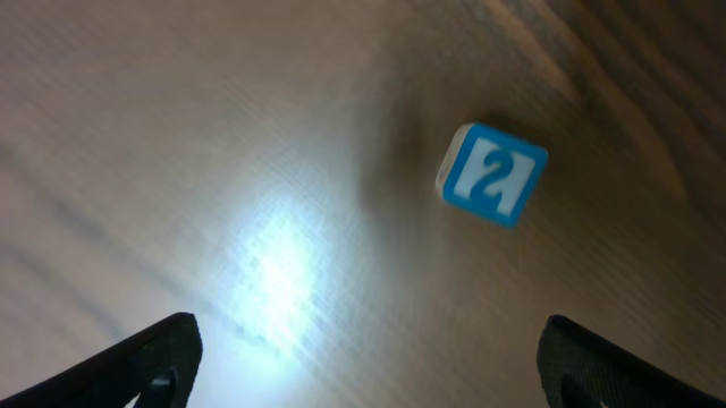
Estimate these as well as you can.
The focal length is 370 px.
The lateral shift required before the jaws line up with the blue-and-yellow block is 45mm to the right.
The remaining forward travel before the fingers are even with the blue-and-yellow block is 52mm.
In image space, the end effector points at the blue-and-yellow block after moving up.
